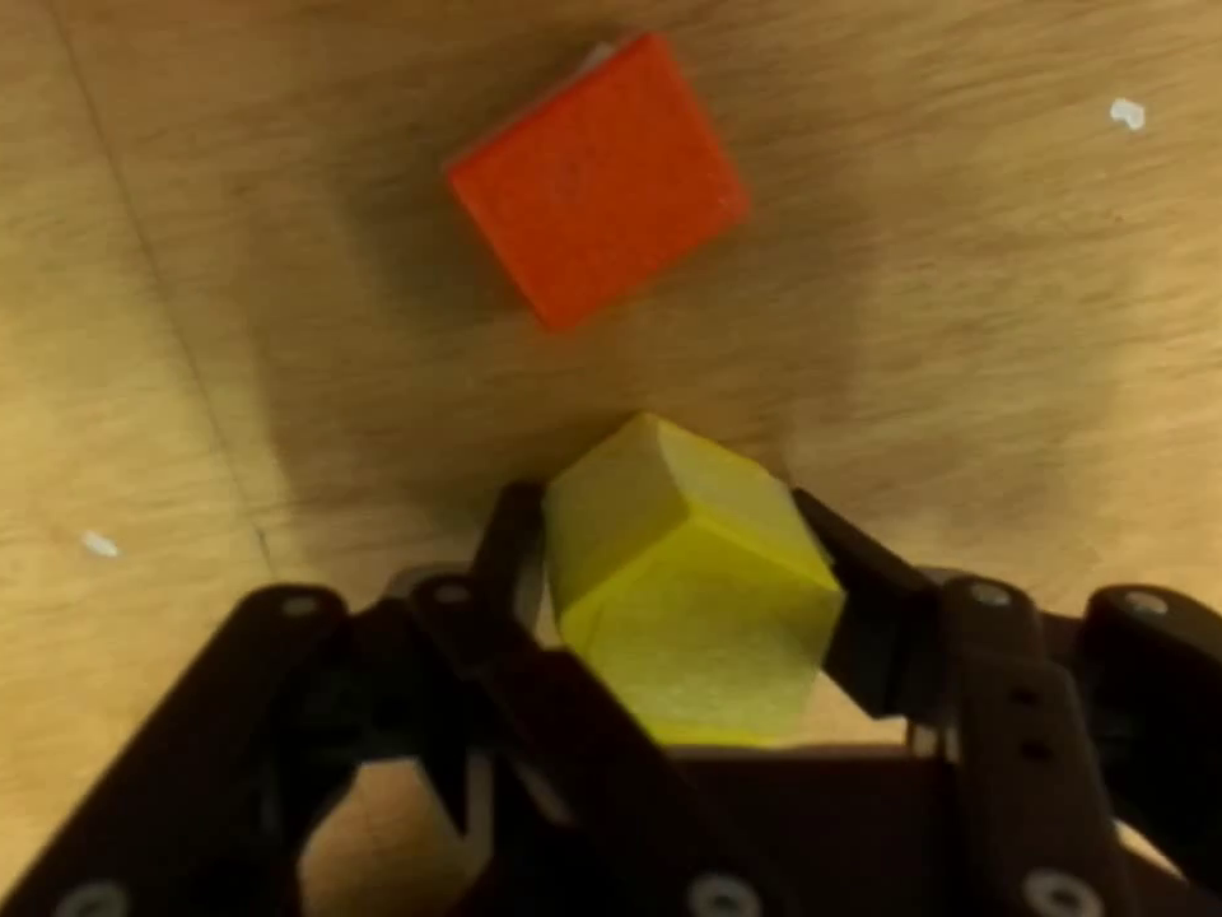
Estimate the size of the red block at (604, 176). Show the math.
True size ~ 3.3 cm
Edge pixels: (492, 252), (704, 110)
Size in the image = sqrt((704 - 492)**2 + (252 - 110)**2) = 255 px
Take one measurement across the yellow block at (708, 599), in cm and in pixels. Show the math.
True size ~ 5.0 cm
Edge pixels: (576, 462), (805, 701)
Size in the image = sqrt((805 - 576)**2 + (701 - 462)**2) = 331 px
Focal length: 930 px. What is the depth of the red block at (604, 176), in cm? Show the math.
Distance from the camera = focal length * true size / size in the image = 930 * 3.3 / 255 = 12.0 cm
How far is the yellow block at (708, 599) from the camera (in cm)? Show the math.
Distance from the camera = focal length * true size / size in the image = 930 * 5.0 / 331 = 14.0 cm
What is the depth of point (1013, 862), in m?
0.071
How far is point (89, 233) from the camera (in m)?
0.143
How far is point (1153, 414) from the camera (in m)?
0.159
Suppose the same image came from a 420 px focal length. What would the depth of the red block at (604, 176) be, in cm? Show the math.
Distance from the camera = focal length * true size / size in the image = 420 * 3.3 / 255 = 5.4 cm
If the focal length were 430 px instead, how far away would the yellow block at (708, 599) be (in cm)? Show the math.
Distance from the camera = focal length * true size / size in the image = 430 * 5.0 / 331 = 6.5 cm
